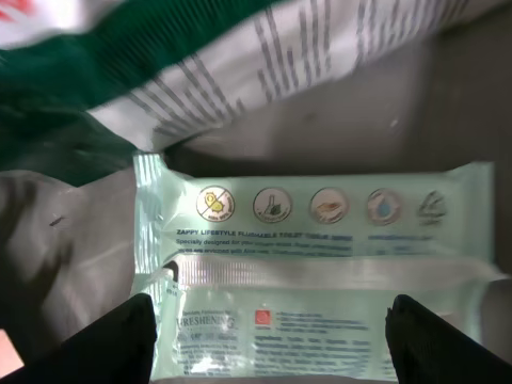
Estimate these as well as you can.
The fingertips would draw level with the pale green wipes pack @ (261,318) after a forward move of 0.02m.
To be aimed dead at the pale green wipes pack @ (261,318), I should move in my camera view down.
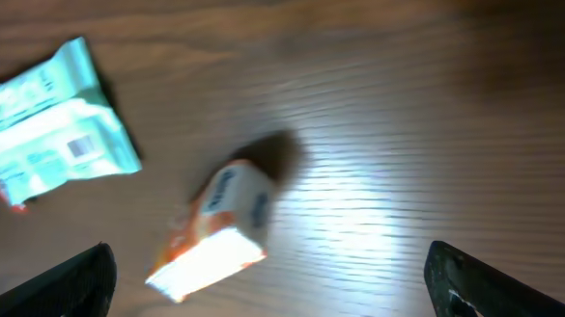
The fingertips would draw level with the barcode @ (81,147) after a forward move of 0.11m.
